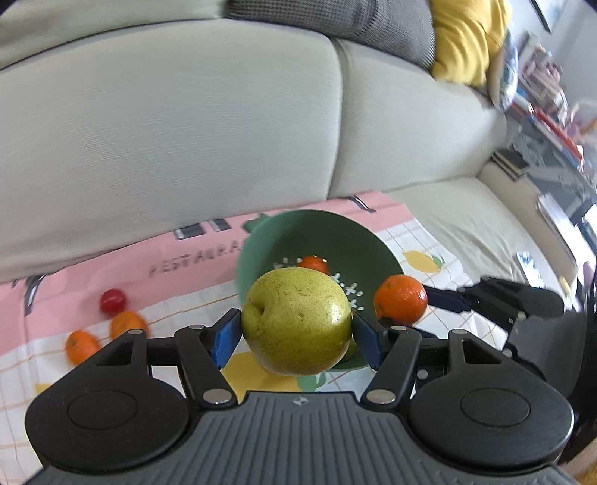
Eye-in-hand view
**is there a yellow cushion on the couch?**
yes, there's a yellow cushion at the top of the picture.

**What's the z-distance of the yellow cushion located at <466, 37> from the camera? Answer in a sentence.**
In camera coordinates, the yellow cushion located at <466, 37> has a depth of 0.466 meters.

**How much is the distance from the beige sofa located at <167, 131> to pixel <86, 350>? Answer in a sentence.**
distance from the beige sofa located at <167, 131> to pixel <86, 350> is roughly 0.278 meters

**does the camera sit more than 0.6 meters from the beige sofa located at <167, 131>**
nope

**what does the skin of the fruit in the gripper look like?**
it's yellow-green and covered in tiny speckles.

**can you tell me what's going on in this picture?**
a black gripper with blue pads is holding a round yellow-green fruit over a green bowl, with small orange and red items lying on a patterned cloth in front of a light-coloured sofa.

